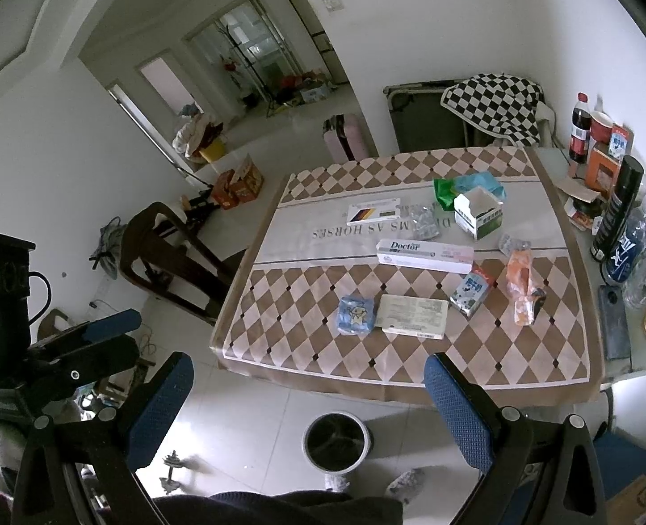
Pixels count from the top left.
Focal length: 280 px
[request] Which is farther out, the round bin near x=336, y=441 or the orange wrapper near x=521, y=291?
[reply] The round bin.
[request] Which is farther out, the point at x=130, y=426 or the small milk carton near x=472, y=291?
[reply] The small milk carton near x=472, y=291.
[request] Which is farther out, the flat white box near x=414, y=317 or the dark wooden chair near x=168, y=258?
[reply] The dark wooden chair.
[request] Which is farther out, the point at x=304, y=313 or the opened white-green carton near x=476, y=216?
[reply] The point at x=304, y=313.
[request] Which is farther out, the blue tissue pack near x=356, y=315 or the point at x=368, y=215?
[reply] The point at x=368, y=215.
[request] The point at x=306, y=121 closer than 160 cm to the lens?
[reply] No.
